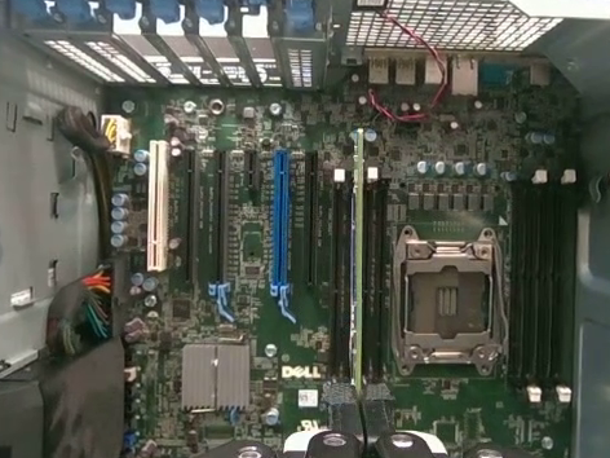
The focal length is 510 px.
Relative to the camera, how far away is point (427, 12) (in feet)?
0.823

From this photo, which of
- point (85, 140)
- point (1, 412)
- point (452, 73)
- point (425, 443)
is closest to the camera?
point (425, 443)

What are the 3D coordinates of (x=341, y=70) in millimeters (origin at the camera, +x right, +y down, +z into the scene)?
(25, -108, 343)

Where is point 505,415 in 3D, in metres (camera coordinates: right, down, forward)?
(0.142, 0.132, 0.355)

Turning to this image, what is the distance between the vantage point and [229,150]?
0.351 metres

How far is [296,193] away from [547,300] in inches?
7.52

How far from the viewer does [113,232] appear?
35.0cm

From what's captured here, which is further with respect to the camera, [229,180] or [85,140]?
[229,180]

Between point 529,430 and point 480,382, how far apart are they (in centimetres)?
5.0

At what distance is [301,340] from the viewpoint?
35.5cm

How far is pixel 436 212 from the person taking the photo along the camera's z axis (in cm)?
34.9

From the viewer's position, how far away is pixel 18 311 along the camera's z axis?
0.263 metres

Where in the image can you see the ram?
(359, 269)

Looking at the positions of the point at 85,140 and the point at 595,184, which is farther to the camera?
the point at 595,184

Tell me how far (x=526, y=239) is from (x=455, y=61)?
133 mm

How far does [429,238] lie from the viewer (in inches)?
13.77

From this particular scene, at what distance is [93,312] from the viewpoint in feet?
1.043

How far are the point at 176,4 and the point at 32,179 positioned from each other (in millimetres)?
121
